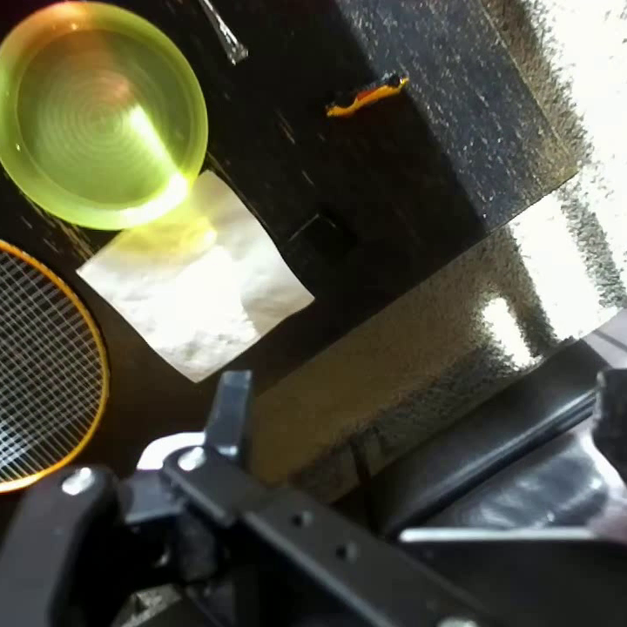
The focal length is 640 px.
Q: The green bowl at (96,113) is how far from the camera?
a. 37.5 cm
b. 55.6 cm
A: b. 55.6 cm
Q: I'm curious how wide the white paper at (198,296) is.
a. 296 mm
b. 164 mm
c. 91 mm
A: b. 164 mm
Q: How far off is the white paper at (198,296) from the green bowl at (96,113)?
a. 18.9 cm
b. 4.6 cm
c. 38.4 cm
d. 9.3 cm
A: a. 18.9 cm
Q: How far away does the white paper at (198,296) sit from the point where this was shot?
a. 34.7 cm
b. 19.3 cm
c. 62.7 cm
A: c. 62.7 cm
